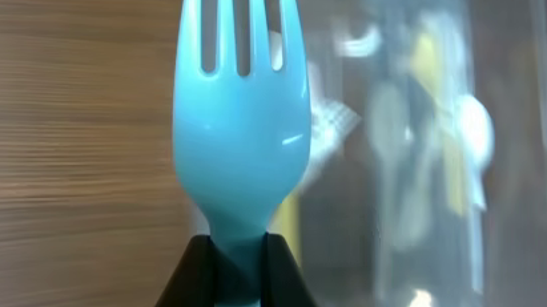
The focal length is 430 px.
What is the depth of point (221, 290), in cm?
8.9
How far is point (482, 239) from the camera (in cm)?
37.8
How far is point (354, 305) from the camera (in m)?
0.326
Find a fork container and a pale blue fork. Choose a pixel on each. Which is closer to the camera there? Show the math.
Fork container: at (457, 253), depth ≈ 36.5 cm
Pale blue fork: at (241, 130), depth ≈ 7.9 cm
Comparison: 7.9 < 36.5
Closer to the camera: pale blue fork
